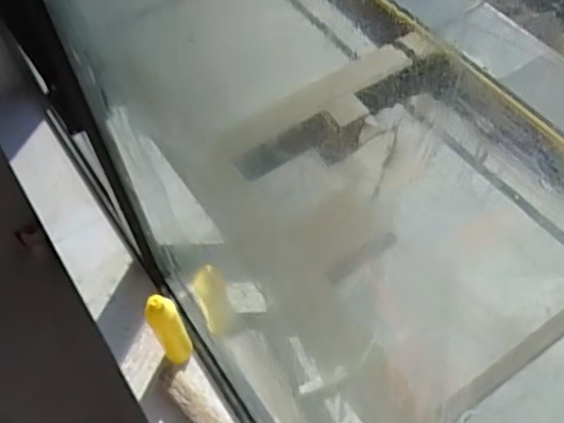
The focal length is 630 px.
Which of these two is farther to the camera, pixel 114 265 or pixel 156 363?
pixel 114 265

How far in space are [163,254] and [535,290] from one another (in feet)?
2.562

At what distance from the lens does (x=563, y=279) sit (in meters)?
1.260

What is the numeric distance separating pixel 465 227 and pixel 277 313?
485 mm

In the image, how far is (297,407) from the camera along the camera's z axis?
4.231 ft

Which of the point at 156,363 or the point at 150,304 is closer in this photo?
the point at 150,304

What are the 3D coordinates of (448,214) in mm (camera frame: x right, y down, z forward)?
(309, 6, 1175)

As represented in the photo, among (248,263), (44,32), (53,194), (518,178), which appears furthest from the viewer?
(53,194)

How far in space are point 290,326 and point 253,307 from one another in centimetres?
9.9

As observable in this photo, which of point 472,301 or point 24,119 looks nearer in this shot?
point 472,301

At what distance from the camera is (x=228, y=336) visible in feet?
4.892

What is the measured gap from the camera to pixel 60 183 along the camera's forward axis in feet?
5.203

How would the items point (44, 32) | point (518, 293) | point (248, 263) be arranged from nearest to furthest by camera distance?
point (44, 32)
point (518, 293)
point (248, 263)

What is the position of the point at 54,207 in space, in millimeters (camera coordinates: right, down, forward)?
(-565, -10, 1557)

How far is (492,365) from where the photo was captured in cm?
140.0

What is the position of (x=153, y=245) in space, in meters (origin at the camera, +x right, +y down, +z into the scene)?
(-0.271, 0.072, 1.321)

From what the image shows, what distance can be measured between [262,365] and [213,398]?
235 millimetres

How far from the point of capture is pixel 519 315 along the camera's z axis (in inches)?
52.05

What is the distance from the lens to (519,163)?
3.385ft

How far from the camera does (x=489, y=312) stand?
4.414 feet

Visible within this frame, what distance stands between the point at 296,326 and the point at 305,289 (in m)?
0.114

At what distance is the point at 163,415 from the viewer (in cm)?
129.5

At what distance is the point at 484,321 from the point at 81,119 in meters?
0.931
